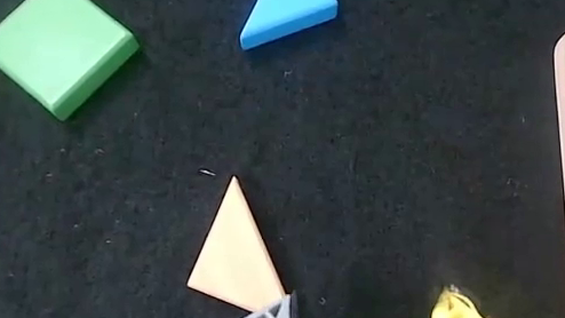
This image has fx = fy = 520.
1. A caption banner slides in from one edge of the photo. From which edge, top or bottom, must it come to cover the tan triangle at x=235, y=270 before the green square?
bottom
2. If you reflected this image in a mirror held along its bottom edge, would the reflection show the green square to the right or left of the tan triangle at x=235, y=270?
left
3. Is pulling the green square to the right in the photo a way to move it away from the tan triangle at x=235, y=270?
no
